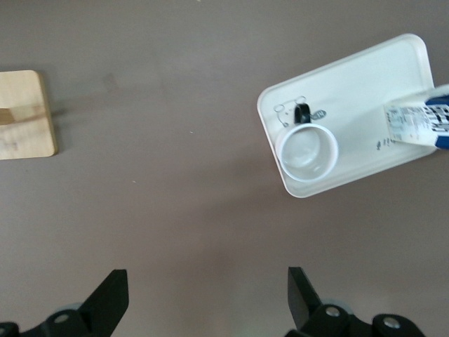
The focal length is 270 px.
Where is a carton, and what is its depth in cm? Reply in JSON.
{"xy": [417, 123], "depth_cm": 43.4}
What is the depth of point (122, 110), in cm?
51.5
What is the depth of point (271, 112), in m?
0.509
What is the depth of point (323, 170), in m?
0.467
